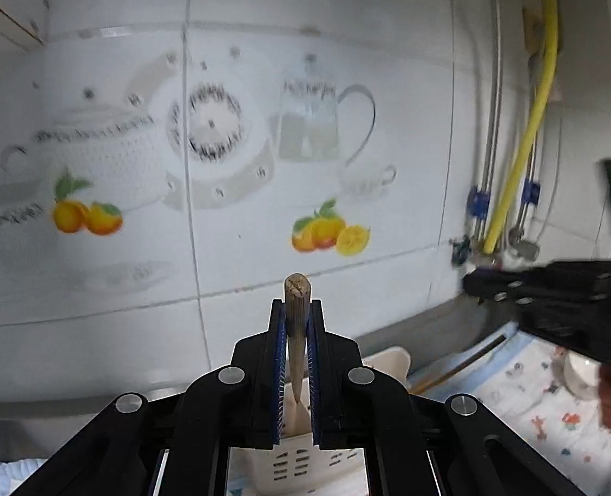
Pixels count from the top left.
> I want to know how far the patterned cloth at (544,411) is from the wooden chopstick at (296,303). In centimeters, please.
It comes to 53.5 centimeters.
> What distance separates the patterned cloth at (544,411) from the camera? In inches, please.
I'd estimate 15.2 inches.
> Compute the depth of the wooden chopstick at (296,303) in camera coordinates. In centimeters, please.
11.2 centimeters or so.
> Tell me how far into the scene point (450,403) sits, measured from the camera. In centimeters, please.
Its depth is about 6.8 centimeters.
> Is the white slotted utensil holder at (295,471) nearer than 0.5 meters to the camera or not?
Yes.
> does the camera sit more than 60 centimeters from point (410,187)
No.
